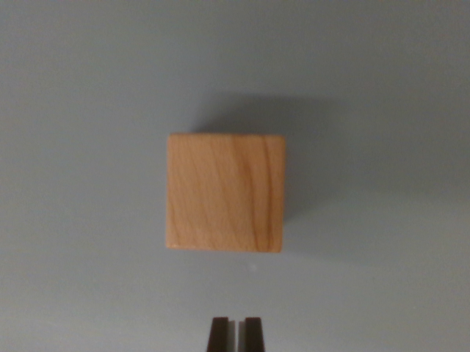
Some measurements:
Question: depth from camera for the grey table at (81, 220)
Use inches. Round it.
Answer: From the viewpoint of this photo, the grey table at (81, 220) is 8 in away.

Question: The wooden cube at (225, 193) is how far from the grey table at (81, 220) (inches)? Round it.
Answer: Measured point to point, the grey table at (81, 220) and the wooden cube at (225, 193) are 3 in apart.

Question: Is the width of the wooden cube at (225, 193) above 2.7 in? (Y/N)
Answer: N

